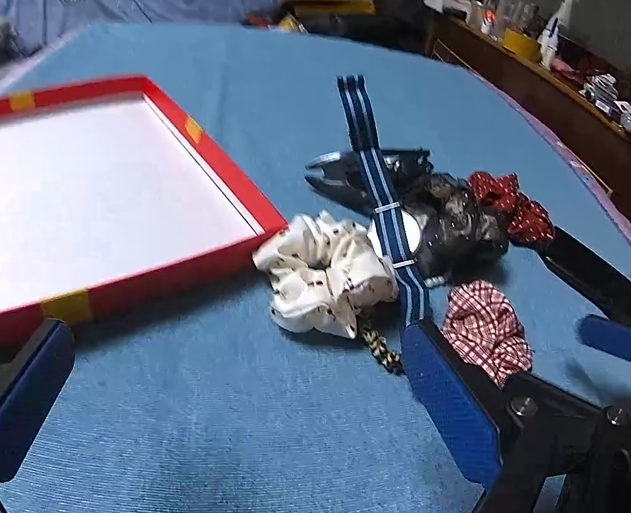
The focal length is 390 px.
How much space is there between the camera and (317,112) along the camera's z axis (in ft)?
1.408

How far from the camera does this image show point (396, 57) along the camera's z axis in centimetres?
71.7

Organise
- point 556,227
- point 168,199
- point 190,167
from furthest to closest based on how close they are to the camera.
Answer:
point 556,227 → point 190,167 → point 168,199

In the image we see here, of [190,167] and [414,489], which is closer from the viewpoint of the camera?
[414,489]

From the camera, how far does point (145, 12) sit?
4.255 ft

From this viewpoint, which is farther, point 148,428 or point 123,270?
point 123,270

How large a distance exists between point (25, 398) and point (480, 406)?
101 mm

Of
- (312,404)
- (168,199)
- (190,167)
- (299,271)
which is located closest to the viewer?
(312,404)

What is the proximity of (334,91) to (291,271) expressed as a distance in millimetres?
359

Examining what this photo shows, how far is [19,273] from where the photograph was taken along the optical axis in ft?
0.589

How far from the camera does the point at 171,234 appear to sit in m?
0.240

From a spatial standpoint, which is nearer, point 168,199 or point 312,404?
point 312,404

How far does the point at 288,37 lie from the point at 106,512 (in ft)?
2.497

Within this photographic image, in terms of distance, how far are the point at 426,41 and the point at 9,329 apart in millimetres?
1698

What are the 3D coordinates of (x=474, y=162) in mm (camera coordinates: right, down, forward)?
(198, -107, 435)

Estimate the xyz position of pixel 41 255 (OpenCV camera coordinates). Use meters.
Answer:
(-0.165, 0.004, 0.194)

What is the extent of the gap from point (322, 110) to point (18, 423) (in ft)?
1.428

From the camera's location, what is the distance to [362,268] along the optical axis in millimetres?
203

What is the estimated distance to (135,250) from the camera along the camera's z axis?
221mm

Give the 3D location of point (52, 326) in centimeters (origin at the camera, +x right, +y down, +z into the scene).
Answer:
(-7.0, 2.1, 8.7)

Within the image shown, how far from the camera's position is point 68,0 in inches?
46.57

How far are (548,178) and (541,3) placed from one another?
0.971m

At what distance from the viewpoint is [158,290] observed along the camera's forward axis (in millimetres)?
197
